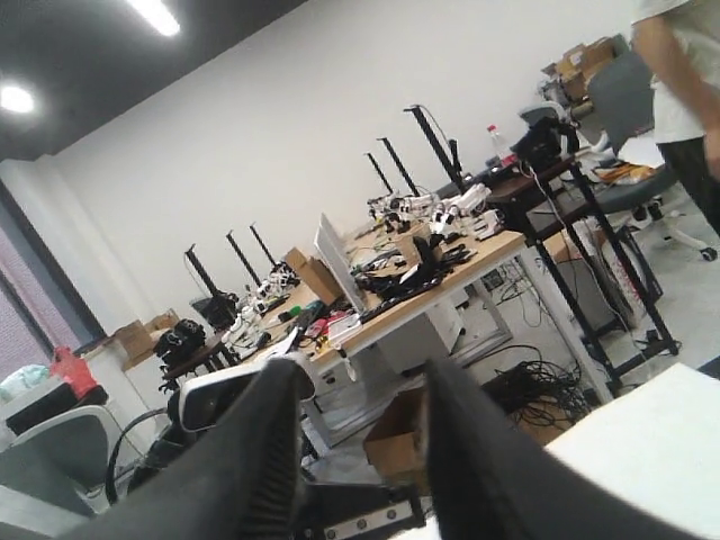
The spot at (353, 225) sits 4.97m from the camera.
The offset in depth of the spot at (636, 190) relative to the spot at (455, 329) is -0.73m.
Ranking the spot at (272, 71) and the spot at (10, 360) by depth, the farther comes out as the spot at (272, 71).
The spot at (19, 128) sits 4.86m from the camera.
